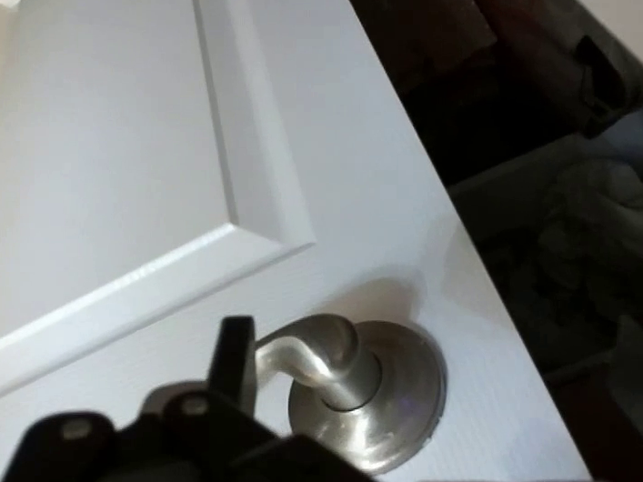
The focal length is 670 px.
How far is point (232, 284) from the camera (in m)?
0.352
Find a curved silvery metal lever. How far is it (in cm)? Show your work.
Pixel: (366, 403)
Edges: (270, 335), (435, 426)
Size in pixels = √((435 - 270)² + (426 - 335)²) = 188 px
True size ≈ 7.1 cm
Depth = focal length × true size / size in pixels = 670 × 7.1 / 188 = 25.3 cm
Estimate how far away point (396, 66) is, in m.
0.870
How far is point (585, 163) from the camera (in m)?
0.794
